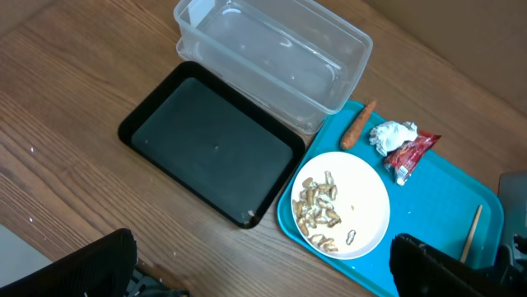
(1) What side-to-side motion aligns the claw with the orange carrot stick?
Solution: Right by 16.2 centimeters.
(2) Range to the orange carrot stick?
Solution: Around 50.5 centimeters.
